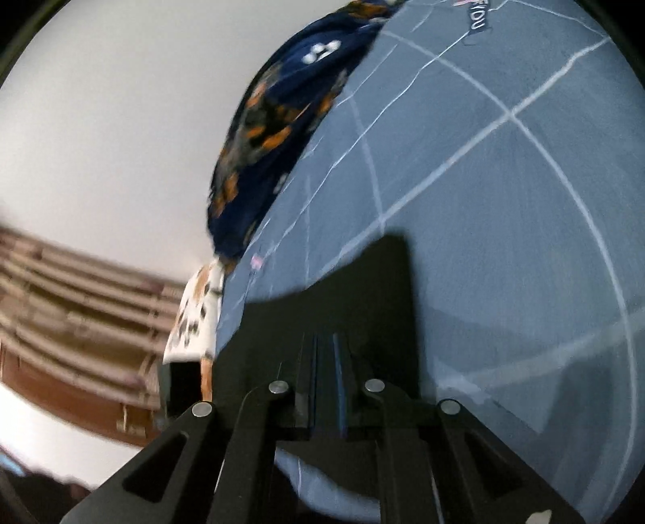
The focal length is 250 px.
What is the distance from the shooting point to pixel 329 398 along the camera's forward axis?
0.077 m

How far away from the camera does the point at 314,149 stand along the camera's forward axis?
36.6 centimetres

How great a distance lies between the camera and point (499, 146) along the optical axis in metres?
0.095

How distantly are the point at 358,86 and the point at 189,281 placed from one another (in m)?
1.147

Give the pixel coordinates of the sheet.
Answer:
[503, 210]

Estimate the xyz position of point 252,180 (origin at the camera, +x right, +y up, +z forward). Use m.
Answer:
(-0.142, 0.193, 0.477)

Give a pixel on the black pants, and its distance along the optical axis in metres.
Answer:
(363, 298), 0.171 metres

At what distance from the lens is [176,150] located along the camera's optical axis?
23.04 inches

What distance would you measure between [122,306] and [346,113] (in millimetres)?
1385

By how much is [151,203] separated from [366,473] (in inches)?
39.13

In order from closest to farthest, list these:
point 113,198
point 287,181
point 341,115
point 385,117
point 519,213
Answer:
point 519,213
point 385,117
point 341,115
point 287,181
point 113,198

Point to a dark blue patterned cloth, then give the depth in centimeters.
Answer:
(274, 120), 38.1 centimeters

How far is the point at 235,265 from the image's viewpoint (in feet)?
2.484

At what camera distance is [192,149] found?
0.592 meters

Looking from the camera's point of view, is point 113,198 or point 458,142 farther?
point 113,198

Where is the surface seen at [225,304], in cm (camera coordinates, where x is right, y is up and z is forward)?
(-31.6, -10.1, 77.3)

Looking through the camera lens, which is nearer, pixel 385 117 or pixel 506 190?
pixel 506 190

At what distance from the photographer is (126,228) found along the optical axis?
0.835 metres

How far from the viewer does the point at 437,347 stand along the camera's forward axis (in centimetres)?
11.2

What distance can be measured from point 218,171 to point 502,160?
0.686 meters
